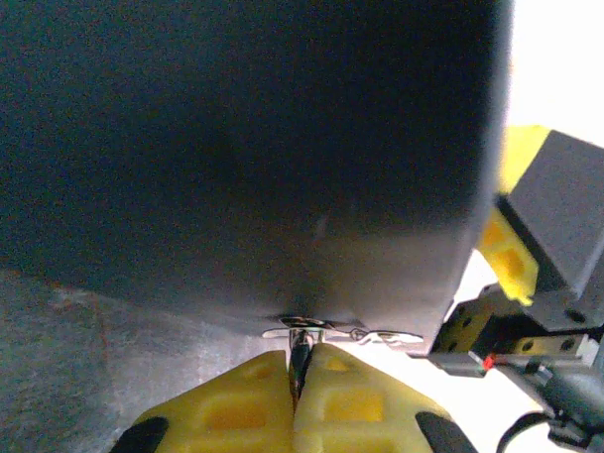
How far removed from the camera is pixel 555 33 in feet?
1.58

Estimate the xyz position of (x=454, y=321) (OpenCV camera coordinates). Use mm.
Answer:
(81, 50, 206)

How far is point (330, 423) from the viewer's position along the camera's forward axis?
0.199ft

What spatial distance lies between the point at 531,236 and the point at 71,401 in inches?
4.90

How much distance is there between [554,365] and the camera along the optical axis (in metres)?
0.14

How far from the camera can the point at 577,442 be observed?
16.6 cm

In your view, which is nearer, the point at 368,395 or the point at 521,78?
the point at 368,395

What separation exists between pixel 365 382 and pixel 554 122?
0.67 metres

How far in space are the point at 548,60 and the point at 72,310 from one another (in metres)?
0.62

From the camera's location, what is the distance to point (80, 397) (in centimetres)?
8.3

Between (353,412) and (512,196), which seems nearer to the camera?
(353,412)

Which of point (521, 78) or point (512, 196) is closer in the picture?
point (512, 196)

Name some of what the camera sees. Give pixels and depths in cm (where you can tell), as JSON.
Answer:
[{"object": "padlock", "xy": [300, 351], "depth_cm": 8.7}, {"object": "tin", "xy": [242, 135]}, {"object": "key", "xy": [375, 334]}]

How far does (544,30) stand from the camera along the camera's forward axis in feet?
1.57

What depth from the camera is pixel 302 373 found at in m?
0.08

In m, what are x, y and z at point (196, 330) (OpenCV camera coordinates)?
(-0.034, 0.034, 0.127)

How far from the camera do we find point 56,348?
0.08m

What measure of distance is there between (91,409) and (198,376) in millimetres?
46
